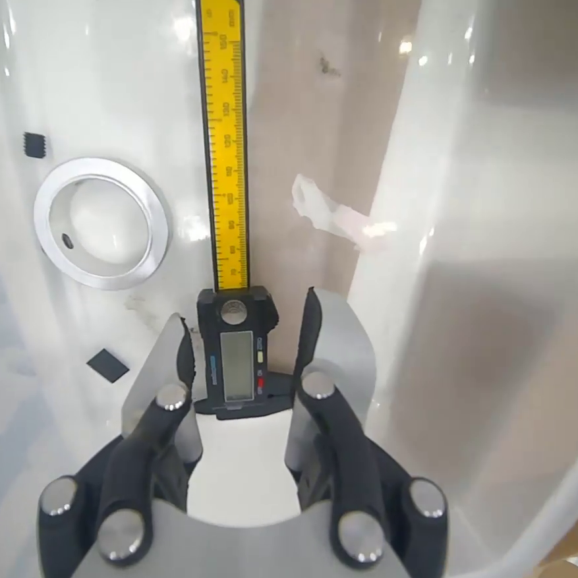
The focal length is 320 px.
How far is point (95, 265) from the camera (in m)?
0.128
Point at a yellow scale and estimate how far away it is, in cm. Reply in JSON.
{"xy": [220, 10], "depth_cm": 9.4}
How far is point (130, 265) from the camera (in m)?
0.129
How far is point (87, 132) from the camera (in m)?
0.111
